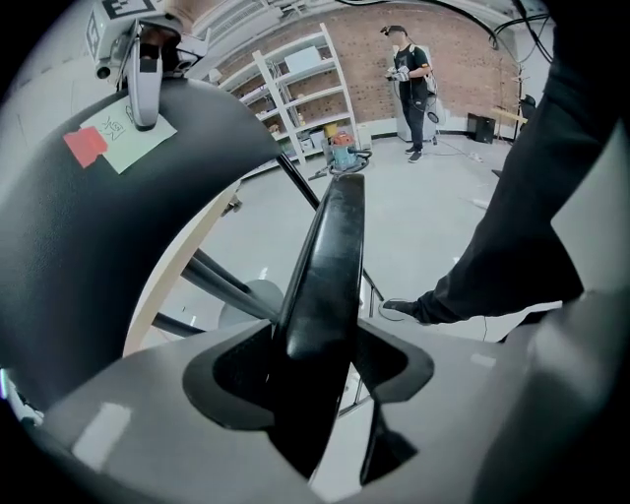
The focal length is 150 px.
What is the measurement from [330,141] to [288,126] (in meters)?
0.88

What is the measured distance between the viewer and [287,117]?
1866 millimetres

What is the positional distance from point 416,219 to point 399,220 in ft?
0.47

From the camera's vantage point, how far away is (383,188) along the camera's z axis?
132.4 cm

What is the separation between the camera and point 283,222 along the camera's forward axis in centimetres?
147.4

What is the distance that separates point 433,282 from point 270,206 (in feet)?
5.92

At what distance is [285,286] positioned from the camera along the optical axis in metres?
0.99

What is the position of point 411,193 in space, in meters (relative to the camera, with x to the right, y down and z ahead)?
(0.927, -0.514, 1.164)

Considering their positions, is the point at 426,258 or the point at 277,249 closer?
the point at 426,258

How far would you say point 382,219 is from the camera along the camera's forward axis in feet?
3.57

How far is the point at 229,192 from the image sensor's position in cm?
27.8

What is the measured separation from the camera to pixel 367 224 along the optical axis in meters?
1.10

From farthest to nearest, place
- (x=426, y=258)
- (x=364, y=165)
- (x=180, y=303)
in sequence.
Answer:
(x=364, y=165), (x=180, y=303), (x=426, y=258)

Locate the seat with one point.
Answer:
[331, 245]

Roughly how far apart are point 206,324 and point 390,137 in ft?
12.68

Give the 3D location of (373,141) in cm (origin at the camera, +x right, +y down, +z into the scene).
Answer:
(116.8, -201.6, 229.1)

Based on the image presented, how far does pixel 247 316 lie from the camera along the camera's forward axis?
90.0 cm

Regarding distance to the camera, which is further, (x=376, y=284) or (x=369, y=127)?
(x=369, y=127)
